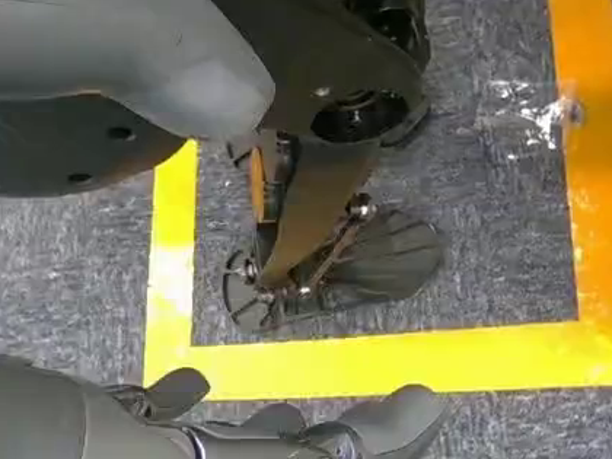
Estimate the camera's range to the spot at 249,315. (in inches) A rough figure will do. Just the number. 29
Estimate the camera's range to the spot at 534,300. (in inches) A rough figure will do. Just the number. 25
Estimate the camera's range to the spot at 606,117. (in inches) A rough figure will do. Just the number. 26
